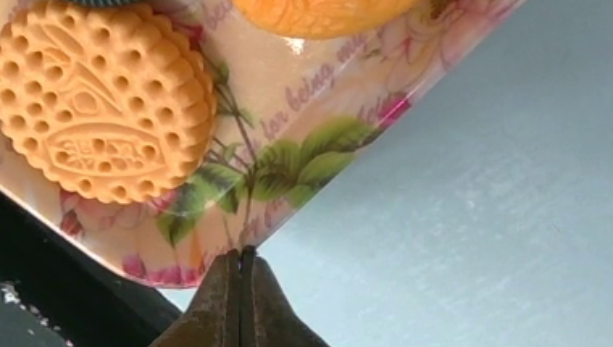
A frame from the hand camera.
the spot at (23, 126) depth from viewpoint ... 15.8 centimeters.
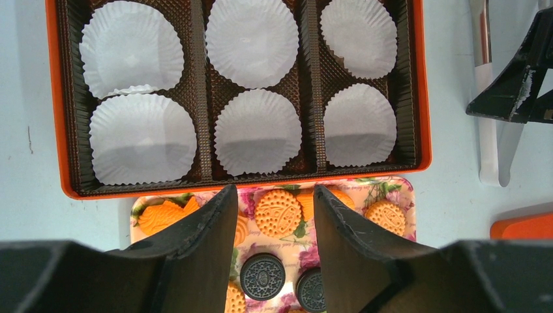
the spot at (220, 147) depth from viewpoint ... 27.3 centimeters.
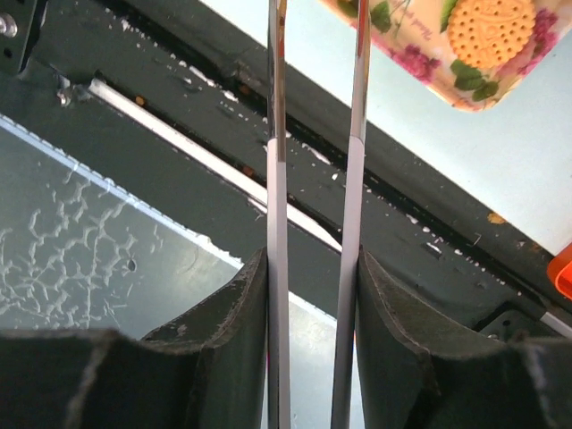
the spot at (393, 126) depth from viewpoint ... 26.4 centimeters.
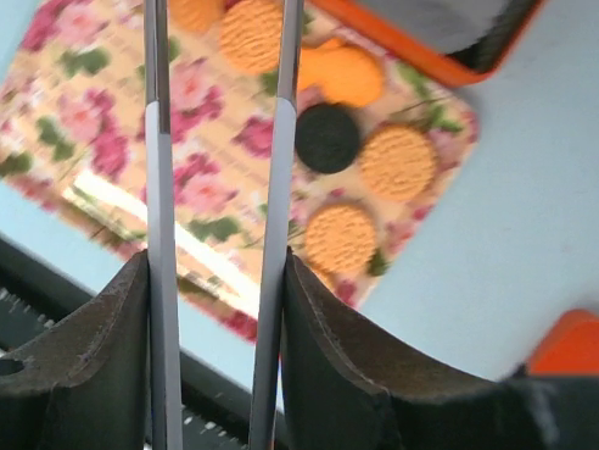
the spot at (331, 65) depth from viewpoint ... 33.6 centimeters.
